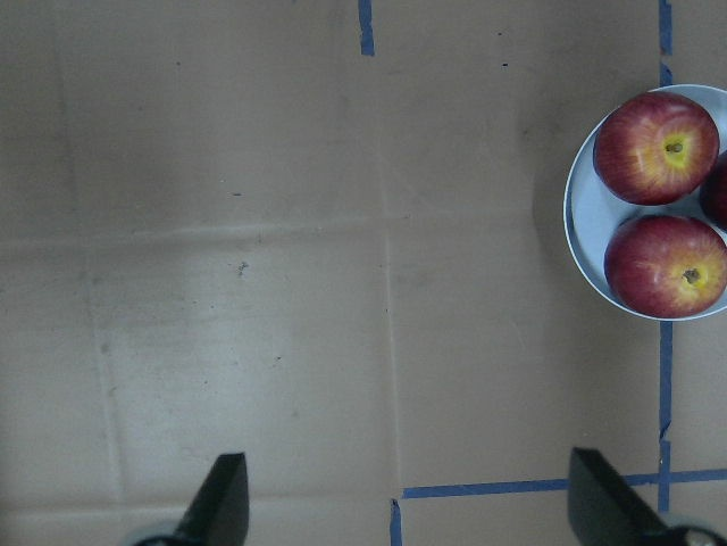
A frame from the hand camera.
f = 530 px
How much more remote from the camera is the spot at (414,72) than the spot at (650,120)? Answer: approximately 6.4 cm
